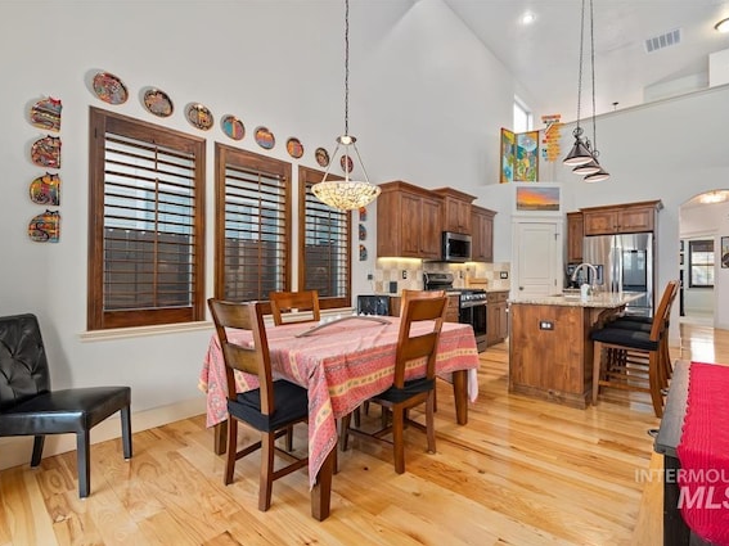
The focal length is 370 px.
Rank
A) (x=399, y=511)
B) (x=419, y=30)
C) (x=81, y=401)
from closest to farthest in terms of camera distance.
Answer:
(x=399, y=511), (x=81, y=401), (x=419, y=30)

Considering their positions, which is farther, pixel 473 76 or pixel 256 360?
pixel 473 76

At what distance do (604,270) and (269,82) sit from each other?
5.70m

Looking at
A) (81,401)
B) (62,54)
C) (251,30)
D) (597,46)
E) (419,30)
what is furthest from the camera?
(597,46)

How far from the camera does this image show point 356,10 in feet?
14.5

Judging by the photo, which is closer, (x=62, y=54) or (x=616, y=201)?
(x=62, y=54)

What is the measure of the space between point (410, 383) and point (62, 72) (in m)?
3.07

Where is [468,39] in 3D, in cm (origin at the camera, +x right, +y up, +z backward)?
(187, 416, -645)

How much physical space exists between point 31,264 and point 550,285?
21.9ft

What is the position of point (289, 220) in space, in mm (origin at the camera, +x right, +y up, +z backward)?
(-755, 541, -3824)

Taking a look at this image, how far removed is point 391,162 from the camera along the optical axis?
16.4 feet

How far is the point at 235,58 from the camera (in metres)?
3.42

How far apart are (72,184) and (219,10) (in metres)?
1.98

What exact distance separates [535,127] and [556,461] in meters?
9.17

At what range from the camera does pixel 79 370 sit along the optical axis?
2620 millimetres

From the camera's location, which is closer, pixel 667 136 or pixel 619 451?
pixel 619 451

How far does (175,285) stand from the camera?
309 centimetres

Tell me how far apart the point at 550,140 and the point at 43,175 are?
7.38 m

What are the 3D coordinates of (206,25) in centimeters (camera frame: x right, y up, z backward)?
(-135, 213, -323)

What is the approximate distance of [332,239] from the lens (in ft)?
14.1

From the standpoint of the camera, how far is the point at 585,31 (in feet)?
20.0

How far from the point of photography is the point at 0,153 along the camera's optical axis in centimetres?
233

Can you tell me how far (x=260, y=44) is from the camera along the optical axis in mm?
3585
